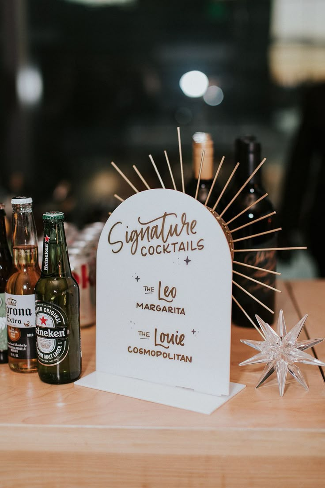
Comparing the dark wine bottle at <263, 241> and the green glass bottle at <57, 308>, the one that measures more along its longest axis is the dark wine bottle.
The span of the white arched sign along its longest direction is 284mm.
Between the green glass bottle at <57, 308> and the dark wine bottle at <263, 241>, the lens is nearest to the green glass bottle.
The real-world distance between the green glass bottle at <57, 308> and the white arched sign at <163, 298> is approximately 142mm.
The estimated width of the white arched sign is 181mm.
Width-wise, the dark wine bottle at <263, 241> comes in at 66mm.
